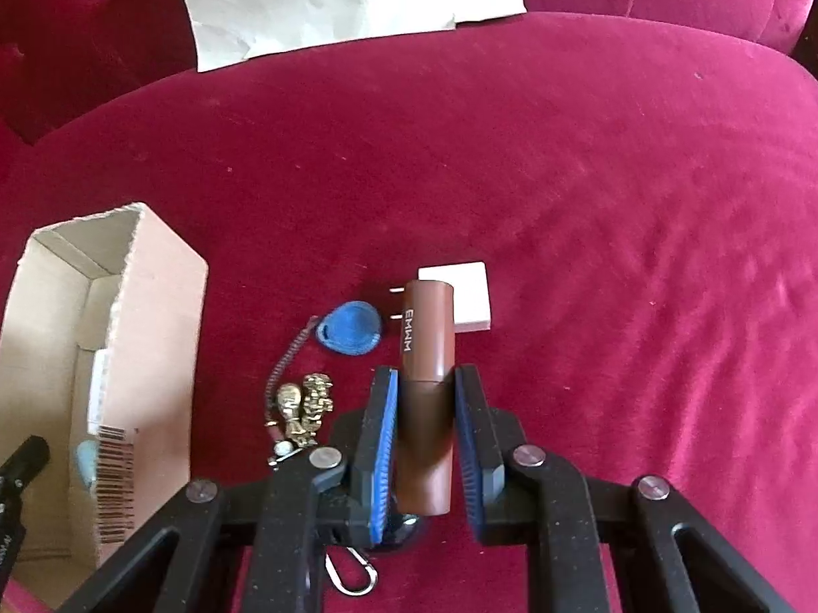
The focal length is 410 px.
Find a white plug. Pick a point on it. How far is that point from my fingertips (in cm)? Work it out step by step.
Where the fingertips would meet: at (429, 386), depth ≈ 12.9 cm
White plug: at (468, 280), depth ≈ 17.9 cm
Ahead = object depth − fingertip depth = 17.9 − 12.9 = 5.0 cm
Right of the fingertips ≈ 1.7 cm
Down from the fingertips ≈ -3.3 cm
Total distance = √(ahead² + right² + down²) = √(5.0² + 1.7² + (-3.3)²) = 6.2 cm
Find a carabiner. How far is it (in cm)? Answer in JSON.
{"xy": [372, 572], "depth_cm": 15.1}
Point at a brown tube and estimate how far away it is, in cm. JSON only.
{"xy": [424, 419], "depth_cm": 11.3}
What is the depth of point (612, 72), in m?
0.26
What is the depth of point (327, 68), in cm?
28.8
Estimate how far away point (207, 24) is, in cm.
29.4
